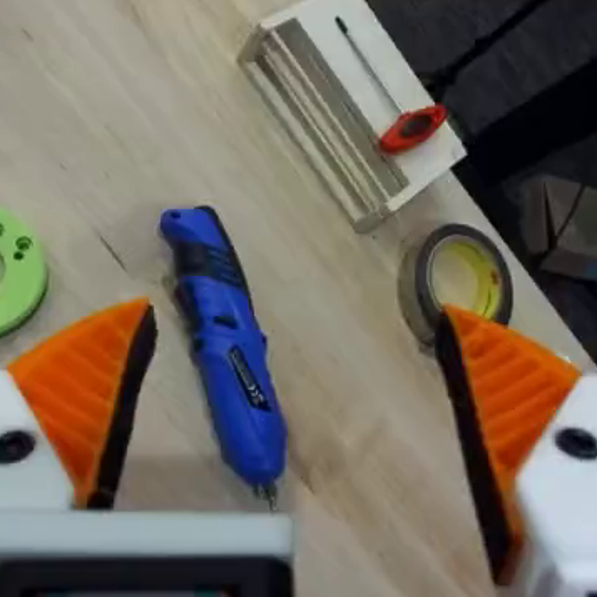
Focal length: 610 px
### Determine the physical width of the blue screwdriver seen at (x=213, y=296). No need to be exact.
roughly 5cm

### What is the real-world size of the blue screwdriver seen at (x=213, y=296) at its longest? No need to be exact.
22cm end to end.

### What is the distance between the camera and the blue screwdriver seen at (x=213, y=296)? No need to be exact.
About 43cm.

